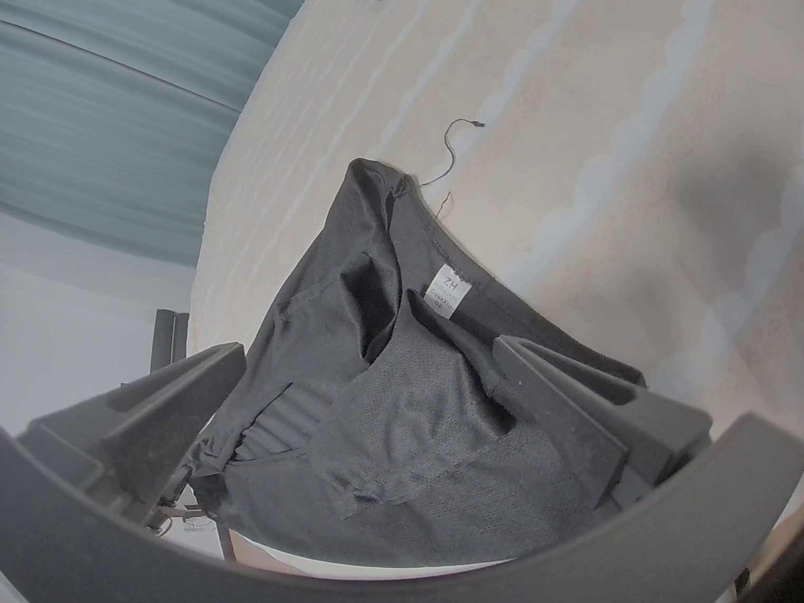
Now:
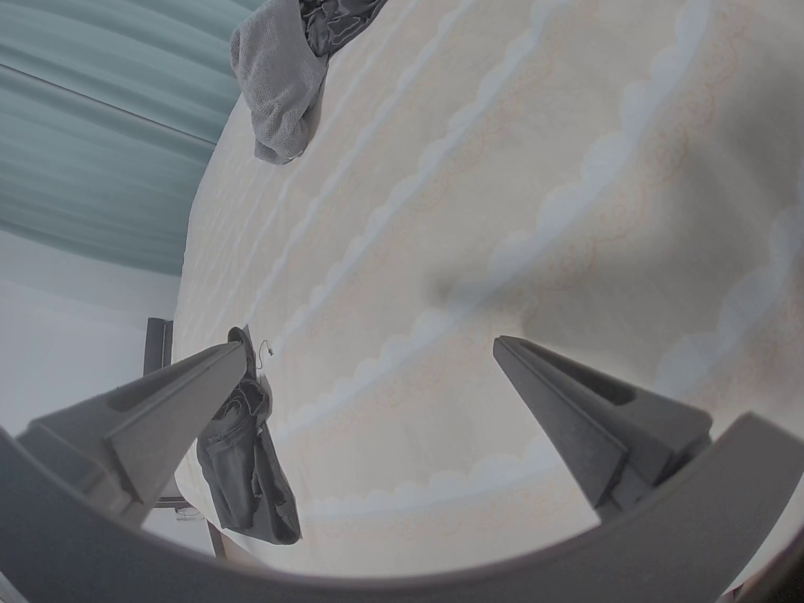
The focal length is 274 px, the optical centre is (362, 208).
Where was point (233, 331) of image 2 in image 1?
[355, 166]
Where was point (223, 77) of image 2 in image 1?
[248, 38]
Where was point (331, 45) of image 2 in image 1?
out of view
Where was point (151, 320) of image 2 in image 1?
[159, 312]
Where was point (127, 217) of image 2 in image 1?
[137, 197]
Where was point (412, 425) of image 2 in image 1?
out of view
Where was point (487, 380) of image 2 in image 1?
out of view
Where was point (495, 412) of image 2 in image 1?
out of view
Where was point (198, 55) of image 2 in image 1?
[226, 15]
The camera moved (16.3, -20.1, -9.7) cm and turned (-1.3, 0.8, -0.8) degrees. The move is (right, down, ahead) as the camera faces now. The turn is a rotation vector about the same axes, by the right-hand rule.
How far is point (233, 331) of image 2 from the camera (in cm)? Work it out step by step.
In image 1: (355, 166)
Lens distortion: too large to triangulate
Depth ≈ 31.6 cm
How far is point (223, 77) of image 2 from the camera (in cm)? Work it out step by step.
In image 1: (248, 38)
Lens distortion: too large to triangulate
Depth ≈ 125.6 cm
